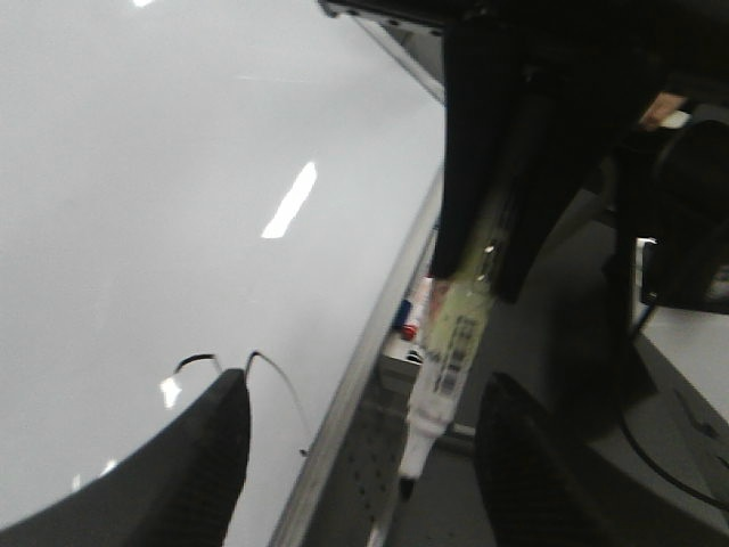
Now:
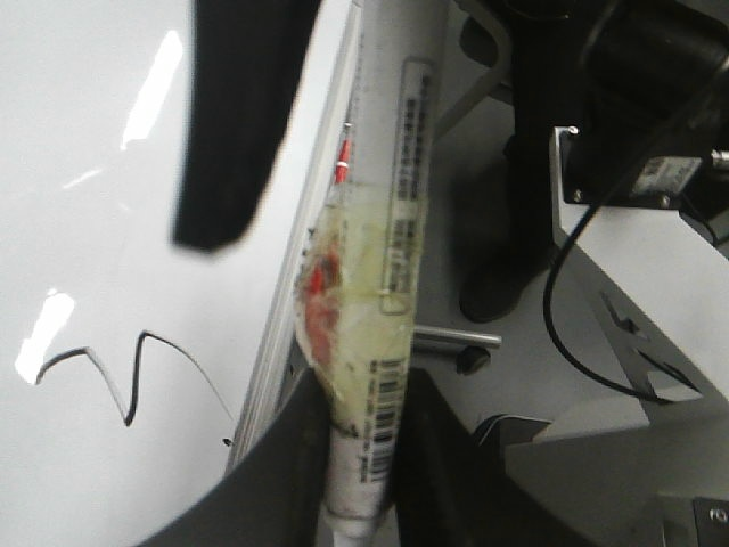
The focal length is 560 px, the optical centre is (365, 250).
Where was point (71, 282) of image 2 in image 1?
[210, 305]
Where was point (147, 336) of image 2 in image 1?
[257, 355]
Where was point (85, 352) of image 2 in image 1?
[212, 358]
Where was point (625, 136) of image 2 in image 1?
[688, 238]
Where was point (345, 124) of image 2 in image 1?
[432, 216]
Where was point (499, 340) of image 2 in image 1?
hidden
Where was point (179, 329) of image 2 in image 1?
[280, 355]
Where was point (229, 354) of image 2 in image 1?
[316, 383]
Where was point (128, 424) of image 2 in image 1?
hidden
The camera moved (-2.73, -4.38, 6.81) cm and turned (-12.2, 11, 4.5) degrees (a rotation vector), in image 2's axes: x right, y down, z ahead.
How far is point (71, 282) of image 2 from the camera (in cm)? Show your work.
In image 1: (210, 305)
Lens distortion: small
Corrected for the turn = (210, 305) rotated by (12.2, -11, -4.5) degrees = (87, 202)
Shift in y = 202 - 282 = -80 px
Pixels from centre = 202 - 250 = -48 px
Depth = (focal length * move down - pixels from centre * move ahead) / shift = (560 * (-4.38) - (-48) * 6.81) / (-80) = (-2452.8 - (-326.88)) / (-80) = -2125.92 / (-80) = 26.6 cm
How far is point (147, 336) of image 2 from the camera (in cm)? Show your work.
In image 1: (257, 355)
Lens distortion: small
Corrected for the turn = (257, 355) rotated by (12.2, -11, -4.5) degrees = (147, 250)
Shift in y = 250 - 336 = -86 px
Pixels from centre = 250 - 250 = 0 px
Depth = (focal length * move down - pixels from centre * move ahead) / shift = (560 * (-4.38) - 0 * 6.81) / (-86) = (-2452.8 - 0) / (-86) = -2452.8 / (-86) = 28.5 cm
